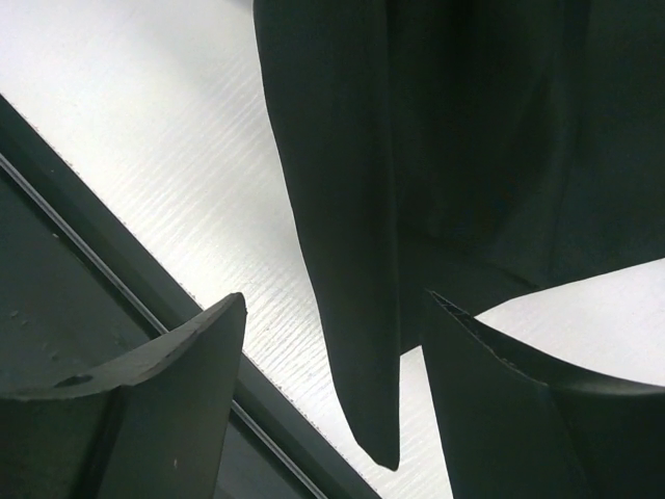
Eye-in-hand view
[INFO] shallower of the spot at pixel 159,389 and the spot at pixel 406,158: the spot at pixel 159,389
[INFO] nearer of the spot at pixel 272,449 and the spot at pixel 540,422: the spot at pixel 540,422
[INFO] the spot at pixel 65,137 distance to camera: 10.0 inches
